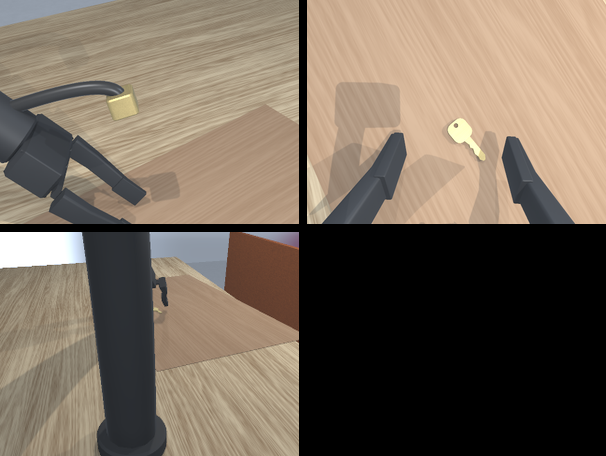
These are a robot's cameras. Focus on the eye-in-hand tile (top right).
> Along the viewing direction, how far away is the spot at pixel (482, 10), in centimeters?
19 cm
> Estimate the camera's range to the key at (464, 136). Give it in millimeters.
151 mm
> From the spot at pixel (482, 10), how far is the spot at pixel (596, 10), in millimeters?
154 mm
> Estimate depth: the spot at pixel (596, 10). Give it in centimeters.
22 cm
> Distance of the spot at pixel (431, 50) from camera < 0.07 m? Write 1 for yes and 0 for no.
0
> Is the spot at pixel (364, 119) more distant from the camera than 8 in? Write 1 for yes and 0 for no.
0
